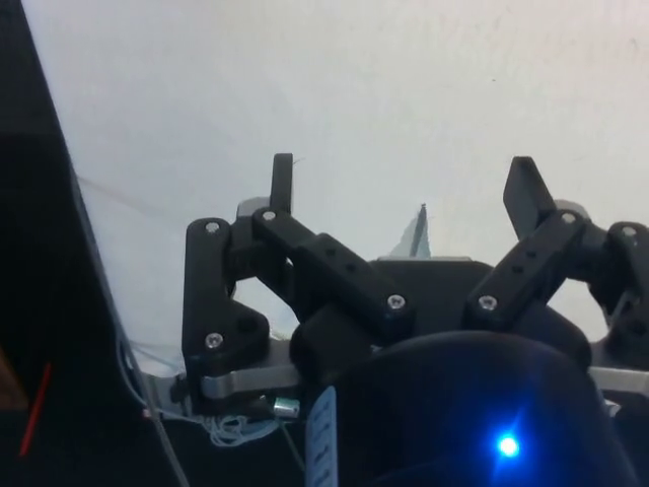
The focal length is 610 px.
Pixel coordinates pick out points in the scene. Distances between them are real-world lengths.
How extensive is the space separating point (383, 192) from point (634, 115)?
261mm

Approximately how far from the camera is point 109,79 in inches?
22.97

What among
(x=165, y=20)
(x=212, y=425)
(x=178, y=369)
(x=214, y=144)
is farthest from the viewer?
(x=212, y=425)

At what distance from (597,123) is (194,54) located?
15.78 inches

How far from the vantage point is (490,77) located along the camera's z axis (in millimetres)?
585

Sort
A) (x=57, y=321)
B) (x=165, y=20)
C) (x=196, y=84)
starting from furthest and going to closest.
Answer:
(x=57, y=321)
(x=196, y=84)
(x=165, y=20)

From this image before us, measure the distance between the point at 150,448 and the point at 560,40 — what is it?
0.909m

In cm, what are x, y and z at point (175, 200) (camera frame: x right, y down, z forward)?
(-17.0, -6.1, 69.6)

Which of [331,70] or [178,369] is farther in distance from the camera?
[178,369]

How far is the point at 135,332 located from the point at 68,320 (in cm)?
35.0

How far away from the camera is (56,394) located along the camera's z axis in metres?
1.112

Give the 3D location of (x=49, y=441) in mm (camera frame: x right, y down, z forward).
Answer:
(-480, 325, 1078)

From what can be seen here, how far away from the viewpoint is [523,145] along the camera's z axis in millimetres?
644

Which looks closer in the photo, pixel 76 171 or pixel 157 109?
pixel 157 109

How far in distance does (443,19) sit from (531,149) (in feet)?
0.594

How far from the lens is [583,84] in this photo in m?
0.593

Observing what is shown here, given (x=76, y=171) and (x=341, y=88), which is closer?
(x=341, y=88)

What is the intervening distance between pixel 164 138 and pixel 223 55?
117 mm

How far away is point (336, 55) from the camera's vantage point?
1.857ft

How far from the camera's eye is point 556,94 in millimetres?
600

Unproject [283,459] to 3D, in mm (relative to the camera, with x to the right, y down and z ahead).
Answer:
(-75, 358, 1084)

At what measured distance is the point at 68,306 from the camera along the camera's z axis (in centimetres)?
115.6

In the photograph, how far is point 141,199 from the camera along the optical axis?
69.4cm
